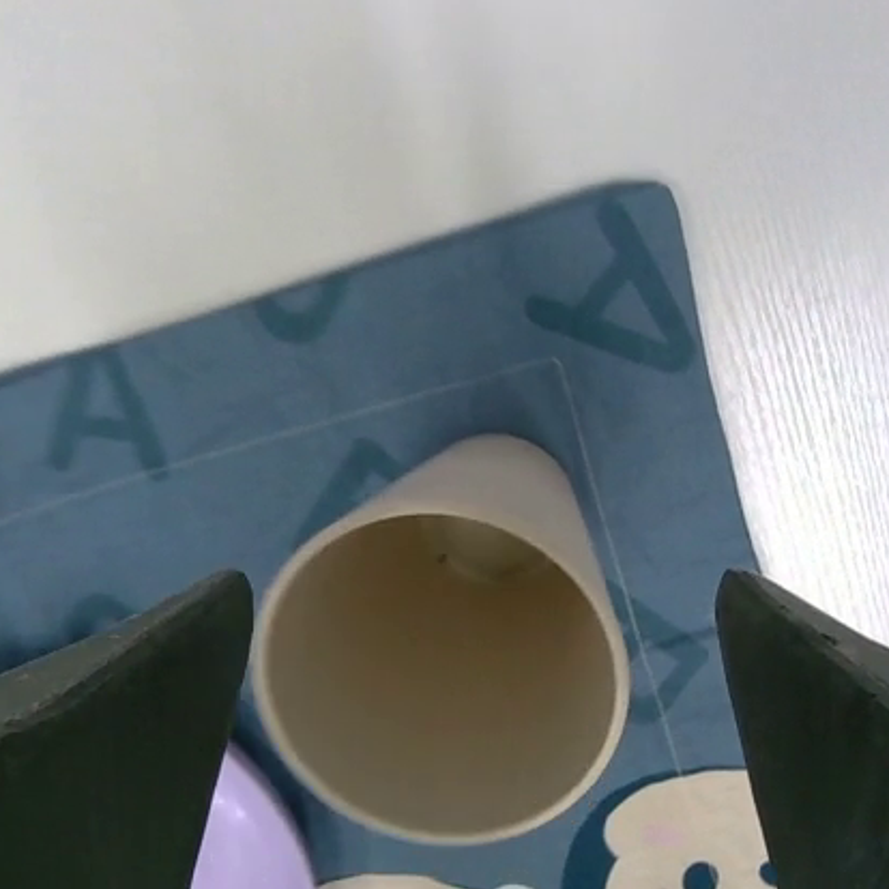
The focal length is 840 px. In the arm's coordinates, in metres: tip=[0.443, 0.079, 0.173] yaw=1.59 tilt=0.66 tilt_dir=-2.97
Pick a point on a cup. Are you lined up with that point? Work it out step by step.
Cup: at (443, 675)
Spot straight below the gripper: (503, 519)
Offset right in the picture ≈ -0.024 m
Offset up in the picture ≈ -0.069 m
Picture right, in the arm's axes = (cos(yaw), sin(yaw)) = (cos(1.59), sin(1.59)) = (-0.019, 1.000)
Picture up, in the arm's axes = (-sin(yaw), cos(yaw)) = (-1.000, -0.019)
Move = offset right × picture right + offset up × picture up = -0.024 × (-0.019, 1.000) + (-0.069) × (-1.000, -0.019) = (0.069, -0.023) m
Target = tip + move = (0.443, 0.079) + (0.069, -0.023) = (0.512, 0.056) m
Length of the move = √(0.069² + (-0.023)²) = 0.073 m
Lined up (within 0.02 m)? 0.073 ≥ 0.02, so no
